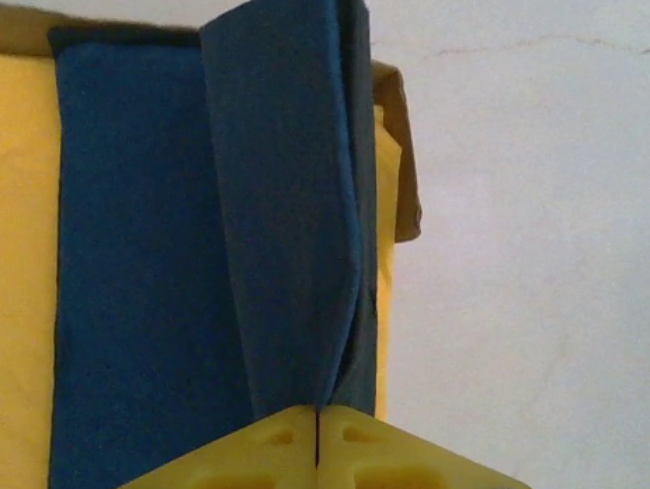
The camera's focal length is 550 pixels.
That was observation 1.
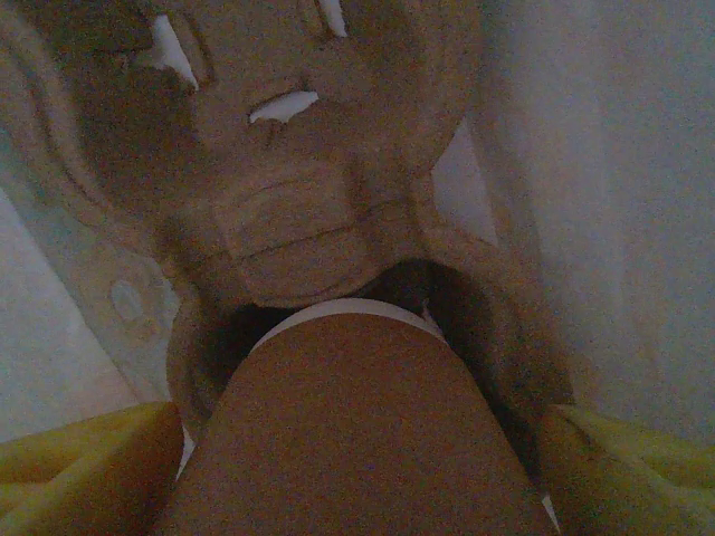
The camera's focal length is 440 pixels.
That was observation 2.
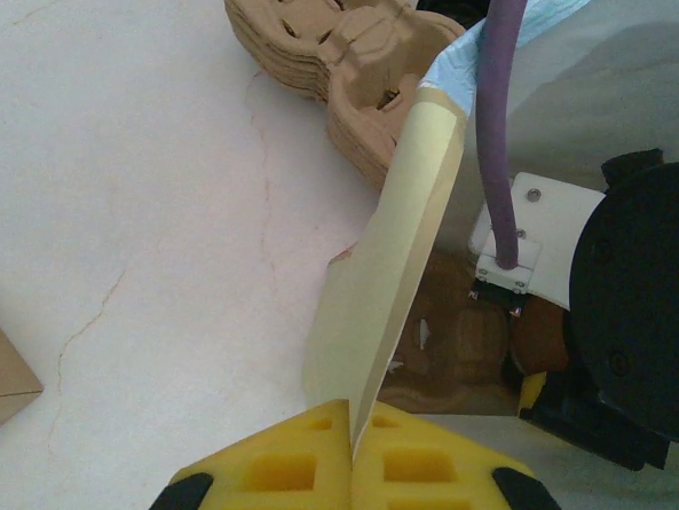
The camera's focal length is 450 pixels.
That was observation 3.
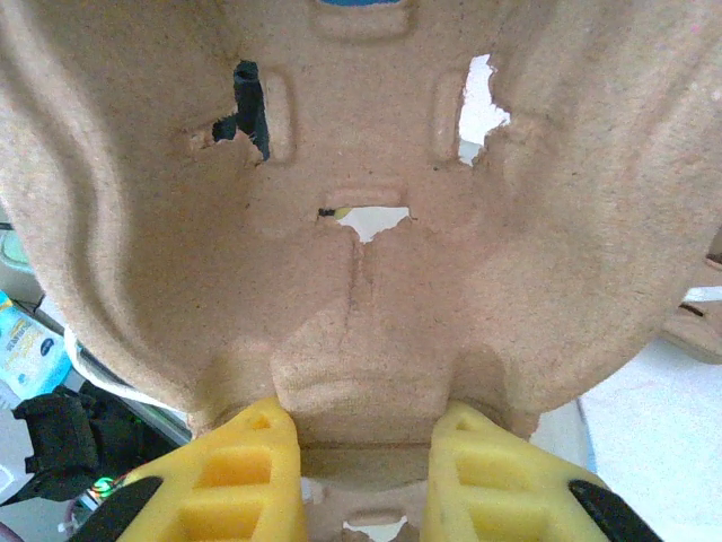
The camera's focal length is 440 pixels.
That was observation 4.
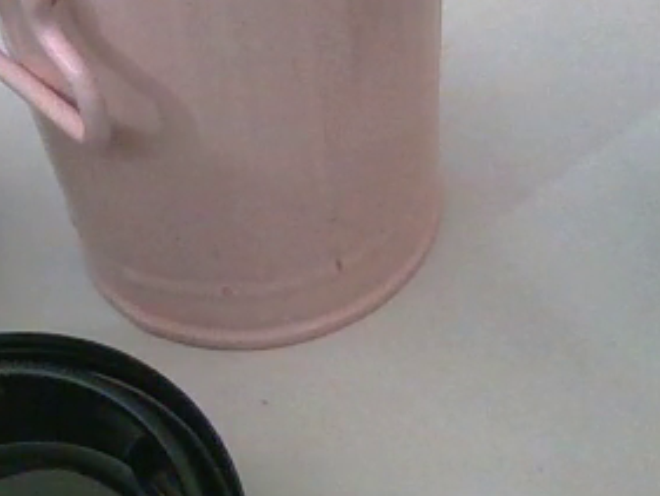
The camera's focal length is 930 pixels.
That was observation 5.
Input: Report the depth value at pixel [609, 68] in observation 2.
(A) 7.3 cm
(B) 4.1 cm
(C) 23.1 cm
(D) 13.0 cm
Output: D
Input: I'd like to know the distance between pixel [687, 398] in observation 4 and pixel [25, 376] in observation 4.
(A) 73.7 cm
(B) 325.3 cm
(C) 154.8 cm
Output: A
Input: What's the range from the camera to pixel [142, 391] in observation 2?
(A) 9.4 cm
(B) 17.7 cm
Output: B
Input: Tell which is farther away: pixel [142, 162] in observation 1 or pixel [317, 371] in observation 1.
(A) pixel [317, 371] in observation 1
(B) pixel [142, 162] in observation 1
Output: B
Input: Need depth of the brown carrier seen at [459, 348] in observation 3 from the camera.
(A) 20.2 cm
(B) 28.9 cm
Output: B
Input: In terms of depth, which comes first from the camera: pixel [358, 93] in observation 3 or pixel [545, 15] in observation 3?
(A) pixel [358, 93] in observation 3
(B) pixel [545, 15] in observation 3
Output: B
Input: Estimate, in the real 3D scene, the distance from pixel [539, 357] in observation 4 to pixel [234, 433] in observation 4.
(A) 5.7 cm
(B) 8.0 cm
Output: A
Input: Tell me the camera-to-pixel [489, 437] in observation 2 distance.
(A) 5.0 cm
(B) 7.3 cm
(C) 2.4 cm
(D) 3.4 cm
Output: B
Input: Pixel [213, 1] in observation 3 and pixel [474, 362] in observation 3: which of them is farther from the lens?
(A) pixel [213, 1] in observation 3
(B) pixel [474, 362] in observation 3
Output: A
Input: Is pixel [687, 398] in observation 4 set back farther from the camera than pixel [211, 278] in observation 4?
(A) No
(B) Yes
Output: B
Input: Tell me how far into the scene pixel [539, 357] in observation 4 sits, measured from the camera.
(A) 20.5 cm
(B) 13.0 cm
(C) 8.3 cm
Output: C
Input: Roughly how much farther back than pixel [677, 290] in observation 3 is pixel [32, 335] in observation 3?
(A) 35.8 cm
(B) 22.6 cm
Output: B
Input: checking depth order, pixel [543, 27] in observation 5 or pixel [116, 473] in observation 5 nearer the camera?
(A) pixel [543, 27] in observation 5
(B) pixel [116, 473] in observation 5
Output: B
